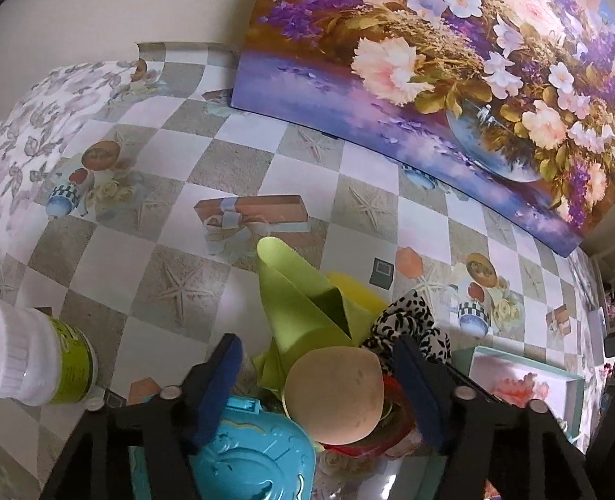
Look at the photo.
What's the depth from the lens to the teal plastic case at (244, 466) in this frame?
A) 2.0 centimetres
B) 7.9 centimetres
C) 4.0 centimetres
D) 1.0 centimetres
B) 7.9 centimetres

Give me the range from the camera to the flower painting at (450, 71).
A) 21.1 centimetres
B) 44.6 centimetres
A) 21.1 centimetres

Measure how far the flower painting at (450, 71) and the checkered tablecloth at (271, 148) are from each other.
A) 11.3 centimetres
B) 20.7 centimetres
B) 20.7 centimetres

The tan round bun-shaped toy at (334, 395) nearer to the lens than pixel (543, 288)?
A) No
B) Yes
B) Yes

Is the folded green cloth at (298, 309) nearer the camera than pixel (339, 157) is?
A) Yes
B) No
A) Yes

